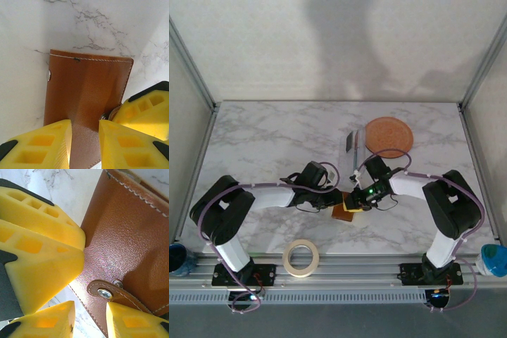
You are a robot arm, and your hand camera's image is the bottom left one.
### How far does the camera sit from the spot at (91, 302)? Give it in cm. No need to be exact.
12 cm.

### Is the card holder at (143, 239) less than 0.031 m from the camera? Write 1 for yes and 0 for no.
0

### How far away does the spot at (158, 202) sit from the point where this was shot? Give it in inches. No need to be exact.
2 in.

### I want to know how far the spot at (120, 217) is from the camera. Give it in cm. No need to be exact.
7 cm.

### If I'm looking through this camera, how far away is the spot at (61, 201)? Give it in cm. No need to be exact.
14 cm.

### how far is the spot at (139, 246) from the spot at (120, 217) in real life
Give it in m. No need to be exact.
0.02 m.

